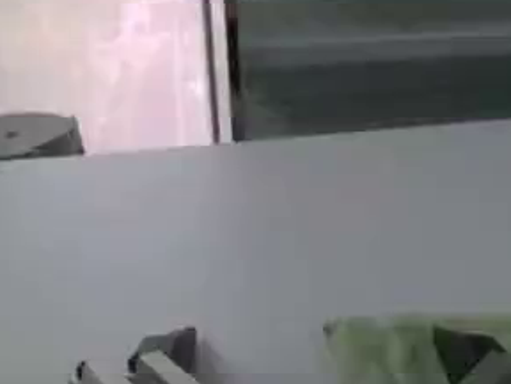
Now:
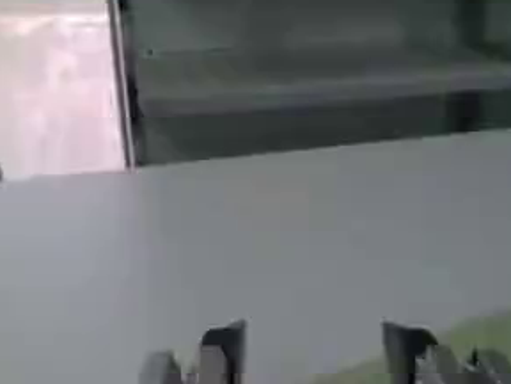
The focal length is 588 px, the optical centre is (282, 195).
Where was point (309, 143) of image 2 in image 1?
[421, 104]
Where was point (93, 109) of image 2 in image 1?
[178, 59]
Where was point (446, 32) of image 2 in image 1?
out of view
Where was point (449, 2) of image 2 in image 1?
out of view
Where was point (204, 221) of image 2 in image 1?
[392, 235]
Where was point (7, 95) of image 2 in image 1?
[88, 41]
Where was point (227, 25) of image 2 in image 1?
out of view
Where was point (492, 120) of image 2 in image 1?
out of view
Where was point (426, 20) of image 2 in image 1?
out of view
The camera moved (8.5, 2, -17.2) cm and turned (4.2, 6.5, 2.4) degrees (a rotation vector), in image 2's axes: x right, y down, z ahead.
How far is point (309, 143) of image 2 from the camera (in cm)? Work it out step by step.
Same point in image 1: (421, 104)
Lens distortion: small
Without the rotation = (421, 104) rotated by (-4.2, -6.5, -2.4) degrees = (348, 145)
Shift in x = 348 − 309 = 39 px
Pixels from centre = 348 − 282 = 66 px
Depth = (focal length × move right − pixels from centre × move ahead) / shift = (588 × 8.5 − 66 × (-17.2)) / 39 = (4998 − (-1135.2)) / 39 = 6133.2 / 39 = 157.3 cm
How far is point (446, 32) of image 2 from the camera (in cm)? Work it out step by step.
Same point in image 1: out of view, so can't triangulate
Depth ≈ 161.6 cm
